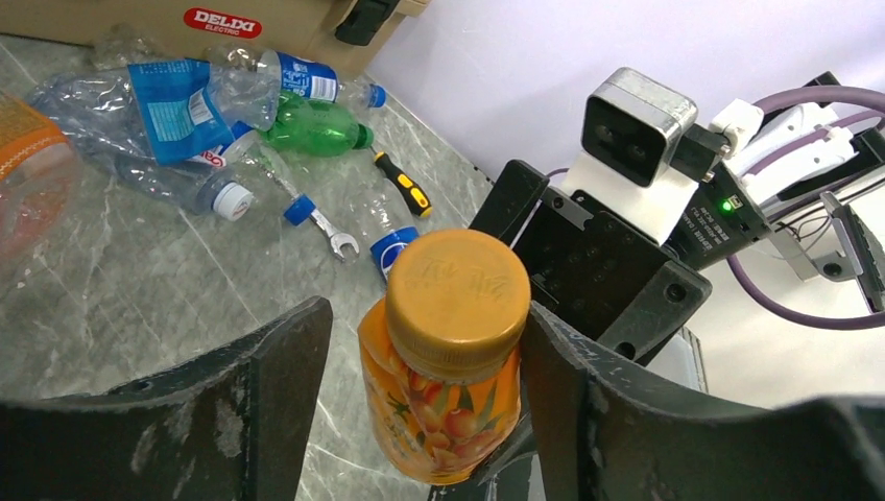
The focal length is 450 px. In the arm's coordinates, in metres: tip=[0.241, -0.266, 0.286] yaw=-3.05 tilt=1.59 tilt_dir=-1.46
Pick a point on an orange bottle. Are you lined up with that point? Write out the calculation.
Orange bottle: at (440, 329)
Where the gripper would land, going straight down: (422, 306)
Gap right in the image ≈ -0.009 m (measured in the arm's xy plane; from this camera angle, the point appears right of the landing spot)
Gap up in the image ≈ -0.023 m
Image right, in the arm's axes = (cos(yaw), sin(yaw)) = (cos(-3.05), sin(-3.05)) = (-0.996, -0.091)
Image up, in the arm's axes = (-sin(yaw), cos(yaw)) = (0.091, -0.996)
Move = gap right × image right + gap up × image up = -0.009 × (-0.996, -0.091) + (-0.023) × (0.091, -0.996) = (0.007, 0.024) m
Target = tip + move = (0.241, -0.266) + (0.007, 0.024) = (0.248, -0.242) m
Distance to move = √(0.007² + 0.024²) = 0.025 m
Lined up (within 0.02 m)? 0.025 ≥ 0.02, so no
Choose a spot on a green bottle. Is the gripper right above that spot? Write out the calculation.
Green bottle: at (317, 129)
Where the gripper would land, going straight down: (422, 306)
Gap right in the image ≈ -0.015 m
Gap up in the image ≈ 0.339 m
Image right, in the arm's axes = (cos(yaw), sin(yaw)) = (cos(-3.05), sin(-3.05)) = (-0.996, -0.091)
Image up, in the arm's axes = (-sin(yaw), cos(yaw)) = (0.091, -0.996)
Move = gap right × image right + gap up × image up = -0.015 × (-0.996, -0.091) + 0.339 × (0.091, -0.996) = (0.046, -0.336) m
Target = tip + move = (0.241, -0.266) + (0.046, -0.336) = (0.287, -0.602) m
Distance to move = √(0.046² + (-0.336)²) = 0.339 m
Lined up (within 0.02 m)? 0.339 ≥ 0.02, so no
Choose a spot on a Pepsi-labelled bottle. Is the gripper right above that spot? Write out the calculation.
Pepsi-labelled bottle: at (382, 214)
Where the gripper would land, going straight down: (422, 306)
Gap right in the image ≈ 0.092 m (measured in the arm's xy plane; from this camera angle, the point appears left of the landing spot)
Gap up in the image ≈ 0.301 m
Image right, in the arm's axes = (cos(yaw), sin(yaw)) = (cos(-3.05), sin(-3.05)) = (-0.996, -0.091)
Image up, in the arm's axes = (-sin(yaw), cos(yaw)) = (0.091, -0.996)
Move = gap right × image right + gap up × image up = 0.092 × (-0.996, -0.091) + 0.301 × (0.091, -0.996) = (-0.064, -0.308) m
Target = tip + move = (0.241, -0.266) + (-0.064, -0.308) = (0.177, -0.574) m
Distance to move = √((-0.064)² + (-0.308)²) = 0.315 m
Lined up (within 0.02 m)? 0.315 ≥ 0.02, so no
